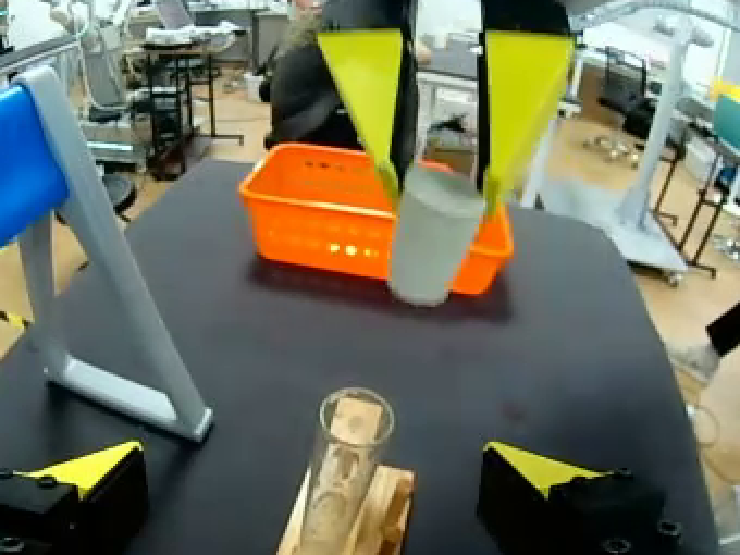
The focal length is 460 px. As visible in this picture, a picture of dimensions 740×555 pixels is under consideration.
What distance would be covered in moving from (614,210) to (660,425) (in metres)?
2.327

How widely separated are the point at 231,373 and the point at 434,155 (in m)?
2.110

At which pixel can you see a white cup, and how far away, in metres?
(438, 238), 0.095 metres

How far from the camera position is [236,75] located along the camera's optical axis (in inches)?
170.97

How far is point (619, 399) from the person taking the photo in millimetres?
406

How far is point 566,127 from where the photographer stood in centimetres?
403.5

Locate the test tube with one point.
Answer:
[347,488]

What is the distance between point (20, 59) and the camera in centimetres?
207.4

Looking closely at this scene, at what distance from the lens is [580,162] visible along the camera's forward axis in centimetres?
326.8

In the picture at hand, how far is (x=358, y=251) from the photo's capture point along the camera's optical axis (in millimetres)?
491

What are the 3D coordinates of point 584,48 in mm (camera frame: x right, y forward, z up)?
(2359, 4130, 2401)

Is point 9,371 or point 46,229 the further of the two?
point 9,371

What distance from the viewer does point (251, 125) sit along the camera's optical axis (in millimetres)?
3108

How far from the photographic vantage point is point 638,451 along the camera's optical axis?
355mm

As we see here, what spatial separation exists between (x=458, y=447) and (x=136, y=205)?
7.070 ft

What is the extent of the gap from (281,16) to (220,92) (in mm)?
948

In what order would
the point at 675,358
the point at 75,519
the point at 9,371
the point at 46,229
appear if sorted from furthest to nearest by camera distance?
the point at 675,358 → the point at 9,371 → the point at 46,229 → the point at 75,519

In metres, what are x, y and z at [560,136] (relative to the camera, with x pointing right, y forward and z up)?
(1.724, 3.753, 1.243)

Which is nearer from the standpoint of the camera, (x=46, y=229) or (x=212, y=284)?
(x=46, y=229)
